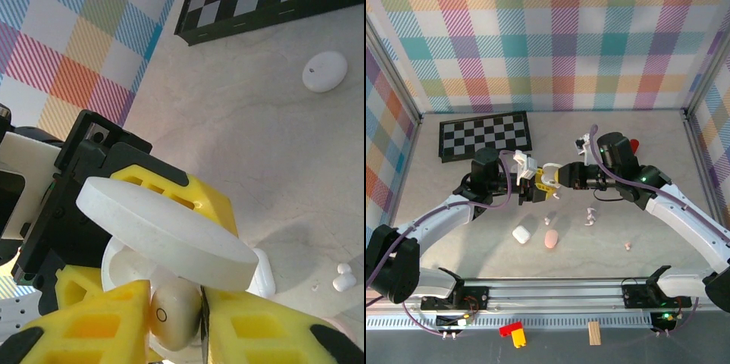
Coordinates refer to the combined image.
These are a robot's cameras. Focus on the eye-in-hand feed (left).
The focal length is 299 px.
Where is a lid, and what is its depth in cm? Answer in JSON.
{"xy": [168, 231], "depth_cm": 6.9}
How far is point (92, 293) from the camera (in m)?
0.12
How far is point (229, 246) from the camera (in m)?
0.08
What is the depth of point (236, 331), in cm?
6.3
